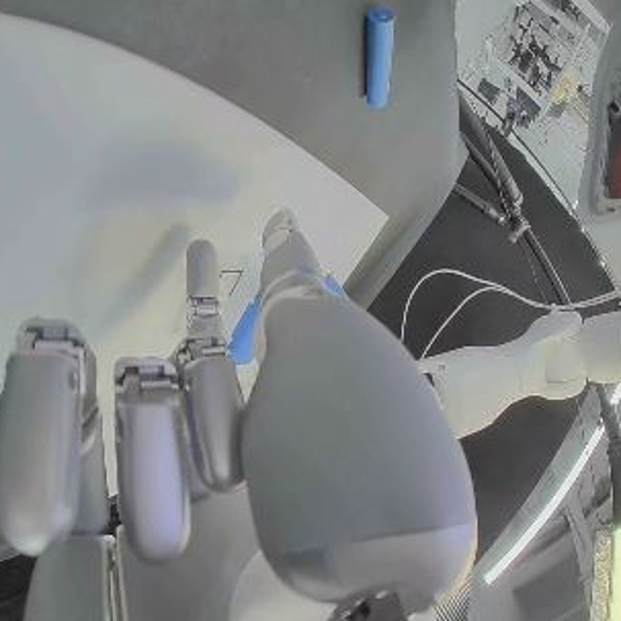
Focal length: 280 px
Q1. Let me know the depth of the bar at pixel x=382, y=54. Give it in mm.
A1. It's about 133 mm away.

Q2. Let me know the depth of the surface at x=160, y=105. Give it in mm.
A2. It's about 80 mm away.

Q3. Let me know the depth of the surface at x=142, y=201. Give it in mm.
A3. It's about 97 mm away.

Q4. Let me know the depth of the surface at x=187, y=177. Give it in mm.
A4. It's about 108 mm away.

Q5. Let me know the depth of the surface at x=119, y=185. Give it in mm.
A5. It's about 85 mm away.

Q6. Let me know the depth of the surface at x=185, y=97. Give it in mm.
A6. It's about 85 mm away.

